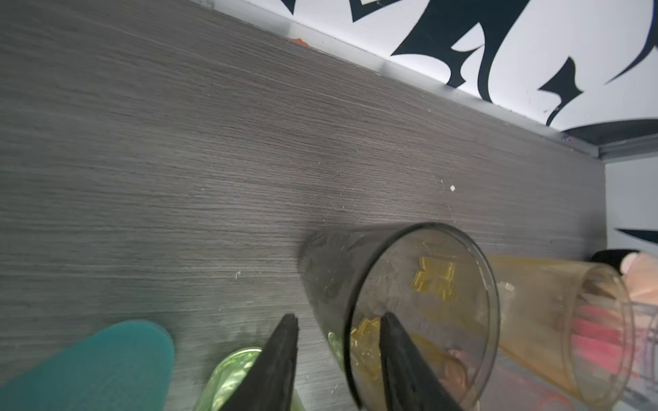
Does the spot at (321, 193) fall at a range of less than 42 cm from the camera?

Yep

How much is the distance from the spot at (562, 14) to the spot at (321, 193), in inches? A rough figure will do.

Roughly 11 in

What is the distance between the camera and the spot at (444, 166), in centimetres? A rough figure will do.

Roughly 29 cm

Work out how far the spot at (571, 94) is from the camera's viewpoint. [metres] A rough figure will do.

Roughly 0.33 m

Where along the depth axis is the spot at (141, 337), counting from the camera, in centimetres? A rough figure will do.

Roughly 15 cm

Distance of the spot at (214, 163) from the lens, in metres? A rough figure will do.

Roughly 0.20 m

